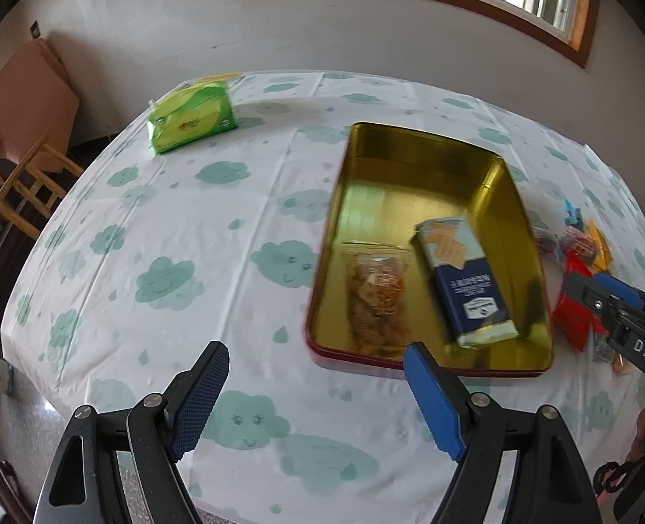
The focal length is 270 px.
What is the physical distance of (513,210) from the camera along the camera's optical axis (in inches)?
8.35

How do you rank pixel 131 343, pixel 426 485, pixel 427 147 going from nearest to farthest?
pixel 426 485
pixel 131 343
pixel 427 147

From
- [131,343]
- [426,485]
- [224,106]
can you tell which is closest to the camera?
[426,485]

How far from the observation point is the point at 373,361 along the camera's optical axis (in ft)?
0.448

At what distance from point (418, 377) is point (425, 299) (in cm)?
12.2

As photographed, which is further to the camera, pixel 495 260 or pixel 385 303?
pixel 495 260

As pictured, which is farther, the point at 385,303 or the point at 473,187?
the point at 473,187

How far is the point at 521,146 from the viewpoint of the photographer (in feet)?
1.135

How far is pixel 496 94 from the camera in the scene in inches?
33.41

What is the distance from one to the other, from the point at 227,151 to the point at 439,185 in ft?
0.867

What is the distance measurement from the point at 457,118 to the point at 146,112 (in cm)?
63.5

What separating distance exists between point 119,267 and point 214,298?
13.1 centimetres

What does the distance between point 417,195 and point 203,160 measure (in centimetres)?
26.6

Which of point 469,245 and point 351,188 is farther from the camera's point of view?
point 351,188

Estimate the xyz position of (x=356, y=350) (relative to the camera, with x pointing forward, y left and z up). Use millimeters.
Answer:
(175, -23, -59)

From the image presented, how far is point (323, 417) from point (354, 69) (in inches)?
49.31

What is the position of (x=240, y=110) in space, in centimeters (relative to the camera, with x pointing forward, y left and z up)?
(38.4, 13.4, 25.4)

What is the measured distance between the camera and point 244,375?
0.177 metres

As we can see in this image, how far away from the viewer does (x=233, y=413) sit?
0.162 m

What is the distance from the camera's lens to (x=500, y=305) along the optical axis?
0.181 meters

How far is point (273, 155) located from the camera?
30.6 centimetres

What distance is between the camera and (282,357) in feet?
0.605

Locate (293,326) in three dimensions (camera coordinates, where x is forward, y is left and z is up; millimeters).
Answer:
(197, 21, -48)
